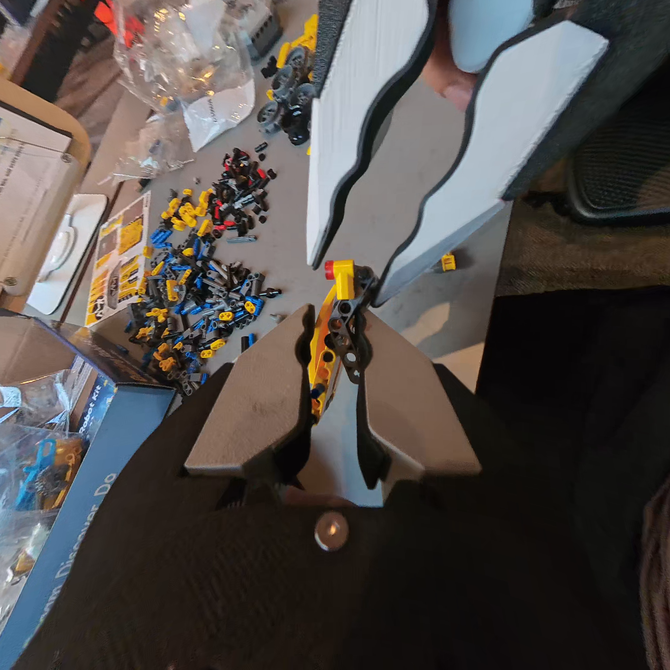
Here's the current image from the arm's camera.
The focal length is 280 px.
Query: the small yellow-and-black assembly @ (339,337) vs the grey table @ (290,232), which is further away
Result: The grey table.
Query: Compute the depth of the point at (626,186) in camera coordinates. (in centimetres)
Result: 16.6 centimetres.
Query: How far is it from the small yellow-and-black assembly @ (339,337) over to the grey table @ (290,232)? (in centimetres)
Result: 19.1 centimetres.
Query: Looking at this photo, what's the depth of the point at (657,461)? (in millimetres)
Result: 181 millimetres.
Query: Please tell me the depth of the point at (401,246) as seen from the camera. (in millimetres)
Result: 118 millimetres.
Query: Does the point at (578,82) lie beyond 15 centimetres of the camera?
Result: Nope.
